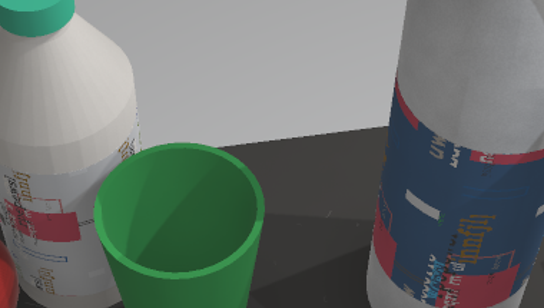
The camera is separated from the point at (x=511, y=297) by 51.1 centimeters.
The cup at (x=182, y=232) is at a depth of 52.2 centimeters.
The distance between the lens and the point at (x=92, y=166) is 46.9 centimeters.
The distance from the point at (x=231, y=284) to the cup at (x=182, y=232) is 6.5 centimeters.
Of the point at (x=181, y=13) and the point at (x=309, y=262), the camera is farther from the point at (x=181, y=13).
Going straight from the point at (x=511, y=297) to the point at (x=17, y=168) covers 22.4 centimeters.
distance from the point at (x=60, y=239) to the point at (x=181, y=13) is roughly 113.6 centimeters
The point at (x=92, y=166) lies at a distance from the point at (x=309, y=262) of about 14.3 centimeters.
